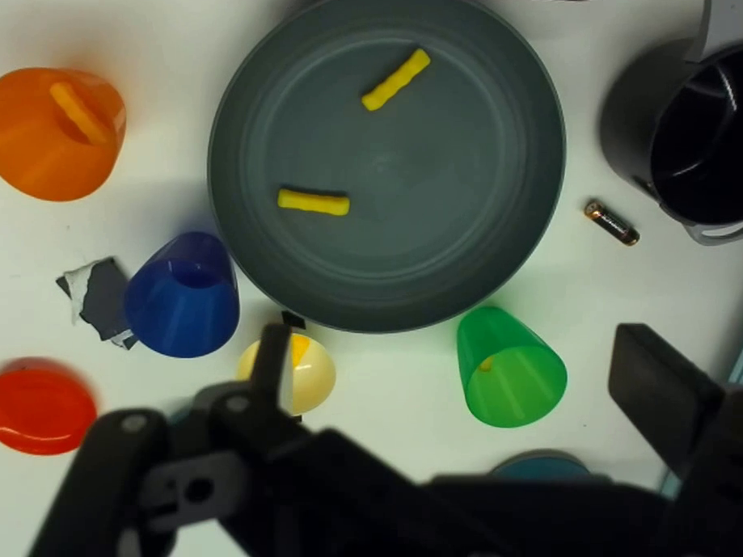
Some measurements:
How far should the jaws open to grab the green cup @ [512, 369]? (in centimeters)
9.4 cm

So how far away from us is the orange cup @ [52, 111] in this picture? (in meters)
0.410 m

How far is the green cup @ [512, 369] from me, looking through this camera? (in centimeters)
50.6 cm

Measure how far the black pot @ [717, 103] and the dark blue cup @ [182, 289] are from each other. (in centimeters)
40.6 cm

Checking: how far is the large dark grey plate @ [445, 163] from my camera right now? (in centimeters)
44.8 cm

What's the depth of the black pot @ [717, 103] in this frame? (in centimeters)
43.0 cm

